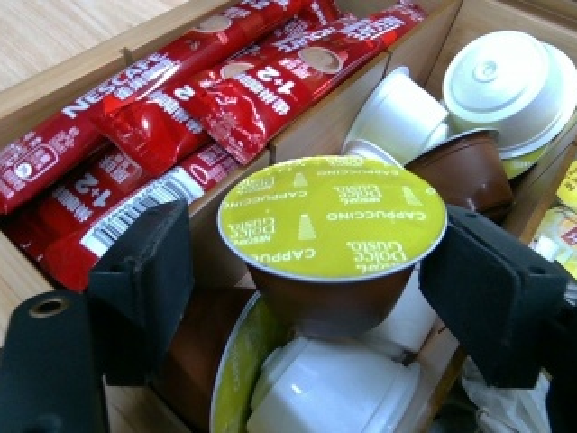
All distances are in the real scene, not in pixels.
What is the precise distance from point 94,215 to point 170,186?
39 mm

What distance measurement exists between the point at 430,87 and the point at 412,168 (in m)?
0.083

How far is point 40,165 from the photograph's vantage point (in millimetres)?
109

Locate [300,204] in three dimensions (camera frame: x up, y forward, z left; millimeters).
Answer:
(2, 82, -2)

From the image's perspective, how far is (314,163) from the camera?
0.093 meters

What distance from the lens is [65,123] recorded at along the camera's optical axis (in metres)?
0.116

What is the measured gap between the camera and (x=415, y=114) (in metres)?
0.159

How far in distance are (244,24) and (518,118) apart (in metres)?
0.111

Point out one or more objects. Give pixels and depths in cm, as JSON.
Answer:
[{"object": "green Cappuccino lid", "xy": [330, 217], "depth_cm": 7.9}]

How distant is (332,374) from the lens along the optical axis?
0.323ft

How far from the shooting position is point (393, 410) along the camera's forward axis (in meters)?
0.092

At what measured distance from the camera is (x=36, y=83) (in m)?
0.123

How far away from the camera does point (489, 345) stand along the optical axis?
6.9 centimetres

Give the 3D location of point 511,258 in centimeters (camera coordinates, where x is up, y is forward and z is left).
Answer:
(-0.7, 6.7, -3.7)

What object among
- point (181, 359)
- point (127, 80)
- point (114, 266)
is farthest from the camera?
point (127, 80)

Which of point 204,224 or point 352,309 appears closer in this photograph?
point 352,309

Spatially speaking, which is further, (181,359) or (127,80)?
(127,80)

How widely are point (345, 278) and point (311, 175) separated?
0.100 ft
